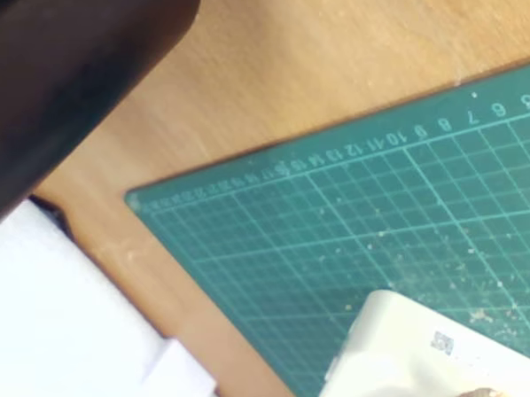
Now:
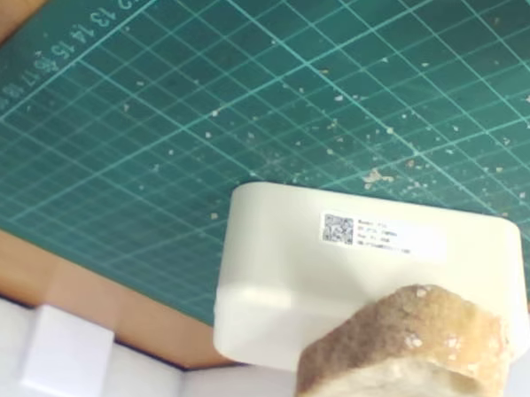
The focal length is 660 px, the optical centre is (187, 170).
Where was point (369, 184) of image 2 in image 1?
[473, 319]
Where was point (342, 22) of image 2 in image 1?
[487, 205]
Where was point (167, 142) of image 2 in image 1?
[338, 242]
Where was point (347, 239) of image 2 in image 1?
[447, 352]
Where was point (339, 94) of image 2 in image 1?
[471, 248]
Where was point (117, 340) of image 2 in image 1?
[216, 391]
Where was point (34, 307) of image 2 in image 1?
[166, 337]
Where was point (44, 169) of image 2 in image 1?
[241, 234]
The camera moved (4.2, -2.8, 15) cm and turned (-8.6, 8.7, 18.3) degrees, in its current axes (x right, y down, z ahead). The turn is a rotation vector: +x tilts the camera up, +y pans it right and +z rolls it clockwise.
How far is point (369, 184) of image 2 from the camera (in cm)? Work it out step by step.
Match in image 1: (473, 319)
Lens distortion: small
Corrected for the turn = (473, 319) rotated by (8.6, -8.7, -18.3) degrees = (374, 139)
Parallax in y = 139 - 184 = -45 px
Pixels from centre = 139 - 170 = -31 px
Depth = (focal length * move down - pixels from centre * move ahead) / parallax = (660 * (-2.8) - (-31) * 15) / (-45) = (-1848 - (-465)) / (-45) = -1383 / (-45) = 30.7 cm
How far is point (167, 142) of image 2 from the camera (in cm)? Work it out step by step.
Match in image 1: (338, 242)
Lens distortion: small
Corrected for the turn = (338, 242) rotated by (8.6, -8.7, -18.3) degrees = (236, 109)
Parallax in x = 236 - 167 = 69 px
Pixels from centre = 236 - 187 = 49 px
Depth = (focal length * move right - pixels from centre * move ahead) / parallax = (660 * 4.2 - 49 * 15) / 69 = (2772 - 735) / 69 = 2037 / 69 = 29.5 cm
